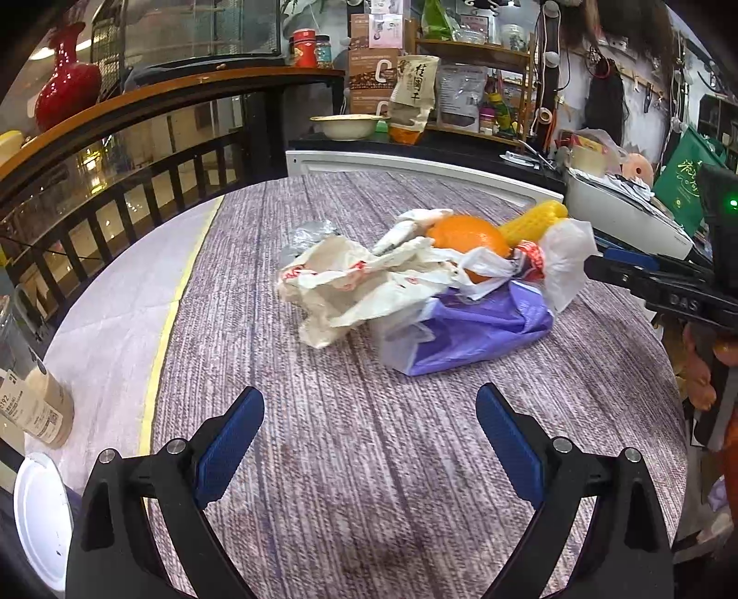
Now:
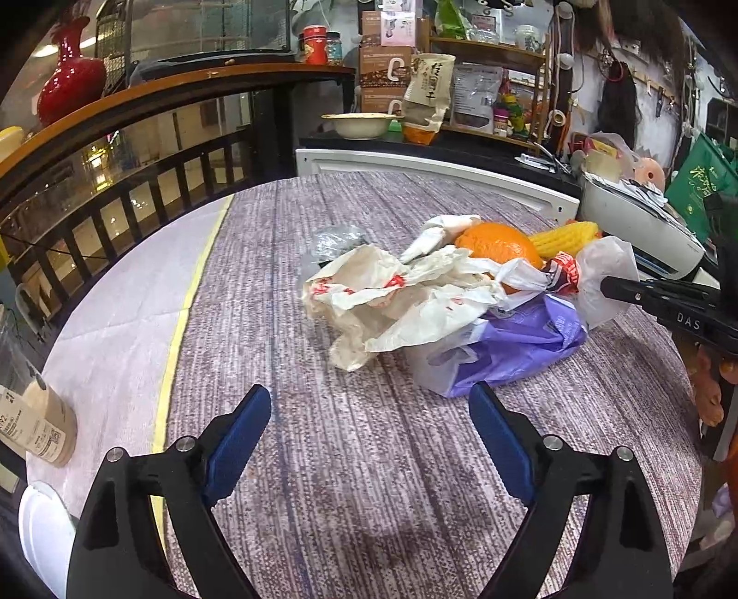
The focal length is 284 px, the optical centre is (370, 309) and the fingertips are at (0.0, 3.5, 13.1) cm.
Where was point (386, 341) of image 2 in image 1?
[346, 317]
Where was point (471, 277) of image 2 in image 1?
[436, 265]
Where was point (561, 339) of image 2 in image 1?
[522, 321]
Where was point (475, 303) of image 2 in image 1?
[430, 283]
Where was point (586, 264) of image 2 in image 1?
[549, 249]
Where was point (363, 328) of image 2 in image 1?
[328, 307]
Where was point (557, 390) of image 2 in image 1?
[524, 372]
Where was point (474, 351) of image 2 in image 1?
[431, 330]
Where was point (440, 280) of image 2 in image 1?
[404, 267]
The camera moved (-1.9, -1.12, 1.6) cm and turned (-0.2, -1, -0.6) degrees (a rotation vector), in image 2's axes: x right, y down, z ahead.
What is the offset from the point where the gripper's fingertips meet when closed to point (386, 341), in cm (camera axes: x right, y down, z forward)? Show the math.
Same point in image 1: (346, 317)
Lens distortion: small
Corrected for the turn = (346, 317) rotated by (0.2, 1, 0.6) degrees = (351, 316)
Parallax in x = 351 - 386 = -35 px
Pixels from centre = 351 - 370 = -19 px
Depth = (focal length * move right - pixels from centre * move ahead) / parallax = (284 * (-1.9) - (-19) * 1.6) / (-35) = (-539.6 - (-30.4)) / (-35) = -509.2 / (-35) = 14.5 cm
Right of the camera = (x - centre x) * depth / focal length = (386 - 370) * 14.5 / 284 = 0.8 cm
Down from the camera = (y - centre y) * depth / focal length = (341 - 309) * 14.5 / 284 = 1.6 cm
From the fingertips = (right, down, depth) - fingertips = (0.8, 1.6, 14.5) - (0.0, 3.5, 13.1) = (0.8, -1.9, 1.4) cm
Between the fingers? no
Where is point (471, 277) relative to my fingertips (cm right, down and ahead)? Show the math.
Same point in image 1: (436, 265)
Lens distortion: too large to triangulate
Depth by eye: about 17.7 cm
Right of the camera: about 6.7 cm
Down from the camera: about -2.1 cm
From the fingertips = (right, down, depth) - fingertips = (6.7, -2.1, 17.7) - (0.0, 3.5, 13.1) = (6.7, -5.6, 4.6) cm
Between the fingers? no
